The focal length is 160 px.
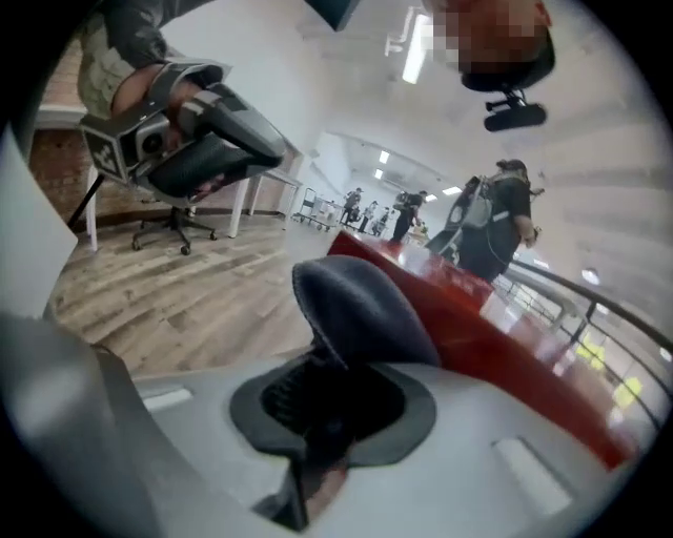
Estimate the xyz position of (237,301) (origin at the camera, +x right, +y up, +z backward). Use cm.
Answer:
(-49.8, -16.1, -71.3)

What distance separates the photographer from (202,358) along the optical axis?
393 mm

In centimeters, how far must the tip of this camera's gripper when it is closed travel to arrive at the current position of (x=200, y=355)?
59.0

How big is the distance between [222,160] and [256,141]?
0.037 metres

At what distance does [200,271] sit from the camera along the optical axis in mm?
766

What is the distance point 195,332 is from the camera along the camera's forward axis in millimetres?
457

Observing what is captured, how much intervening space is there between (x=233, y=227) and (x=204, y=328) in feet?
3.802

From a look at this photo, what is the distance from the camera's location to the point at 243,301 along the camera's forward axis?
2.403ft

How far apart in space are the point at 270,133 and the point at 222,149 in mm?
48

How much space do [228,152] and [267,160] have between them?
39mm

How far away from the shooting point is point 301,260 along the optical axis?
60.89 inches

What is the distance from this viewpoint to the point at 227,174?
4.81 inches

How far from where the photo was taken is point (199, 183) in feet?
0.339

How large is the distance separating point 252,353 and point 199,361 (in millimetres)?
192

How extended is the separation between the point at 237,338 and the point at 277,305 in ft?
0.998

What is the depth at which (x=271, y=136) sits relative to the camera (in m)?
0.111

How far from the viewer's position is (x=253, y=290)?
0.844 meters

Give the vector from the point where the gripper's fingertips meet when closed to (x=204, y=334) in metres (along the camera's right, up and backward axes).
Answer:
(-0.493, -0.196, -0.367)

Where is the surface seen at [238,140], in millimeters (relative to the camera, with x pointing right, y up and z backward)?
(-84, 110, -100)

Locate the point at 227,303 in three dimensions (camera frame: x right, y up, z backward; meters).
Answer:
(-0.526, -0.165, -0.672)
